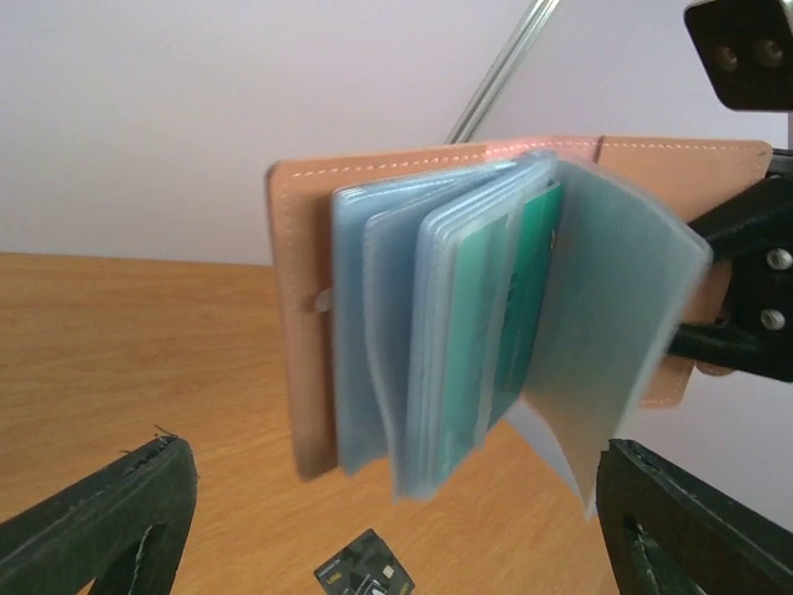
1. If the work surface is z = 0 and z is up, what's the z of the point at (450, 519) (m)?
approx. 0.000 metres
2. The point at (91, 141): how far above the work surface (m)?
approx. 0.145 metres
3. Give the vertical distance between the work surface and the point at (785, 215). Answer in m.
approx. 0.396 metres
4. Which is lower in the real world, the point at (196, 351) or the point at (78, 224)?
the point at (196, 351)
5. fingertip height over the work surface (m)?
approx. 0.312 metres
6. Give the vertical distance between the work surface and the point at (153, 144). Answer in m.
approx. 0.157 metres
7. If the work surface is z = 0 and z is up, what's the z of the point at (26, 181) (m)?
approx. 0.086 metres
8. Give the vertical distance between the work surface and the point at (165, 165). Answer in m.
approx. 0.134 metres
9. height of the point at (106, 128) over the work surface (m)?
approx. 0.162 metres
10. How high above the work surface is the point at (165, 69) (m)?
approx. 0.242 metres
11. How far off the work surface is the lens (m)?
approx. 0.374 metres
